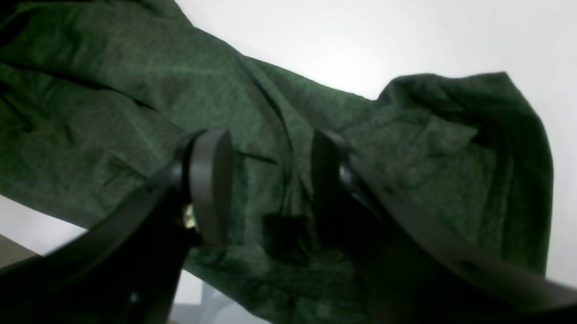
The spot at (574, 66) and the spot at (147, 209) differ in depth, and the closer of them is the spot at (147, 209).
From the viewpoint of this photo, the spot at (547, 104) is 0.162 meters away.
The distance between the lens and the spot at (276, 6) is 0.178 meters.
The distance from the camera to the spot at (575, 147) is 0.161 meters.
The straight-line distance between the spot at (574, 66) and the spot at (276, 6) is 0.177 meters.
